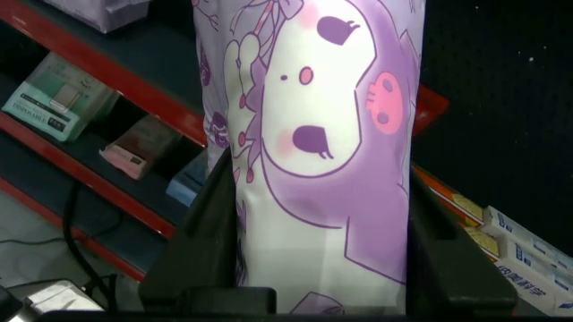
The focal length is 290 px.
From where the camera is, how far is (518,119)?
0.523 metres

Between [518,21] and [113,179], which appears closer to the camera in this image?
[518,21]

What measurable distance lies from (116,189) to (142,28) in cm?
43.0

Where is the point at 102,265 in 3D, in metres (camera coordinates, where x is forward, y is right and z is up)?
(1.075, -0.665, -0.379)

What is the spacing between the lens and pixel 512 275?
1.349ft

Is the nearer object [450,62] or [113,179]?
[450,62]

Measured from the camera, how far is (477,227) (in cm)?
43.3

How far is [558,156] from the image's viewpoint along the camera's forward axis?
53.8 centimetres

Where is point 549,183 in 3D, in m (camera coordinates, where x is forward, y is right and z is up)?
(0.569, 0.509, -0.043)

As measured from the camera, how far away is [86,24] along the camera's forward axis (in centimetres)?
45.9

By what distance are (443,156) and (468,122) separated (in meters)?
0.084

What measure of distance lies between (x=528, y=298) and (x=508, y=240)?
3.68 inches

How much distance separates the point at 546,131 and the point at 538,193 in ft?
0.468

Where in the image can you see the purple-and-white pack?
(312, 106)

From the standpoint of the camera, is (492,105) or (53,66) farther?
(53,66)

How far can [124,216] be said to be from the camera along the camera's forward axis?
105.6 cm

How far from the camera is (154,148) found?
2.634 feet

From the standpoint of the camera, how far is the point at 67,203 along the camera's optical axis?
1026 mm
